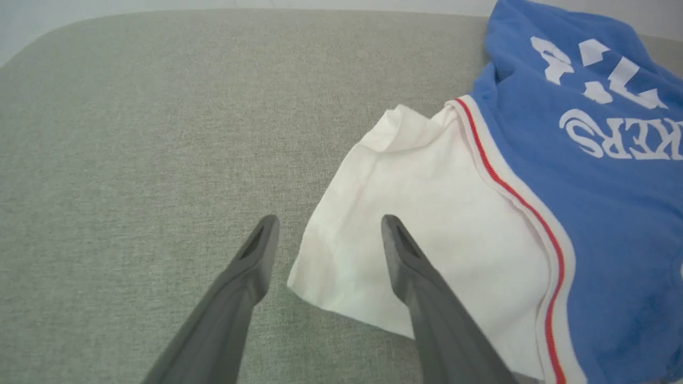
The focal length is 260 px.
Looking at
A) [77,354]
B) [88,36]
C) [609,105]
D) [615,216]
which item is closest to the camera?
[77,354]

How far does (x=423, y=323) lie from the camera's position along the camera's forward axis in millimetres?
68

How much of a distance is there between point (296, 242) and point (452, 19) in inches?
13.53

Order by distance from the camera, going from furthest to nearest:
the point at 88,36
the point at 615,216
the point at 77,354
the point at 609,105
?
the point at 88,36 > the point at 609,105 > the point at 615,216 > the point at 77,354

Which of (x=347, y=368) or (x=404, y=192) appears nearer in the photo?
(x=347, y=368)

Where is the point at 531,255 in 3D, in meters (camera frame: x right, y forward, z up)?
(0.099, 0.135, -0.036)

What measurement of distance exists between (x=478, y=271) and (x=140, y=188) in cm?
19.3

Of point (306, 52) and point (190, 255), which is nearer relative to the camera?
point (190, 255)

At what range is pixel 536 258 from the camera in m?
0.134

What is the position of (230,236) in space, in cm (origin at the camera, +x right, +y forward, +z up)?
(-5.8, 14.0, -2.7)

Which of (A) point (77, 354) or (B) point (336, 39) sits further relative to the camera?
(B) point (336, 39)

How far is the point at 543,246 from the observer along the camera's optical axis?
13.7 centimetres

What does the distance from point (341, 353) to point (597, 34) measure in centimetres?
37.1

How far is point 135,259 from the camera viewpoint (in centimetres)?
13.2

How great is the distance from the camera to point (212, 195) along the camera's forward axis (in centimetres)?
15.2

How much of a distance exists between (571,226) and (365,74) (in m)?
0.180

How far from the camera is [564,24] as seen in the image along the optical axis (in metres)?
0.253

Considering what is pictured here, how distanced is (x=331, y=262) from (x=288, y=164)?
6.8 centimetres

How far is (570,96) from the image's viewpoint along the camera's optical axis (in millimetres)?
205

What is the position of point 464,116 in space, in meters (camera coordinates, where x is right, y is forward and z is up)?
(0.082, 0.175, 0.046)

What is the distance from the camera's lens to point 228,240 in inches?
5.47

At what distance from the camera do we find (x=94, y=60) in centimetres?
23.0

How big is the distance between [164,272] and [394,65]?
232 mm
